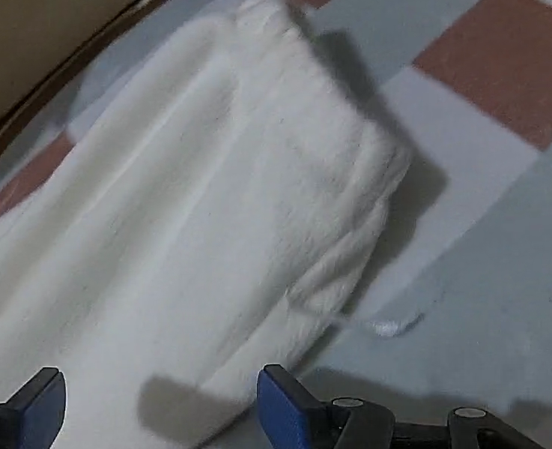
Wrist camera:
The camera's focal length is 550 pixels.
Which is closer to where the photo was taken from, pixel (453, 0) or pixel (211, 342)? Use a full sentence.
Weighing pixel (453, 0) against pixel (211, 342) for camera distance, the nearer is pixel (211, 342).
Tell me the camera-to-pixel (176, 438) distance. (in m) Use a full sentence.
The distance from the camera to pixel (176, 438) is 0.166 meters.
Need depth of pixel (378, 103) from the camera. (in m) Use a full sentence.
The z-distance from the camera to pixel (378, 103) is 0.207 meters.
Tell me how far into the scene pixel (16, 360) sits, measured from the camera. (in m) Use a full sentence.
In this image, the depth of pixel (16, 360) is roughly 0.182 meters.
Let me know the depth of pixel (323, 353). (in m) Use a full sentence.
Relative to the camera, pixel (323, 353) sits at a depth of 0.168 meters.
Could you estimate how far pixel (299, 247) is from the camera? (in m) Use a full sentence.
In camera coordinates, pixel (299, 247) has a depth of 0.175 meters.
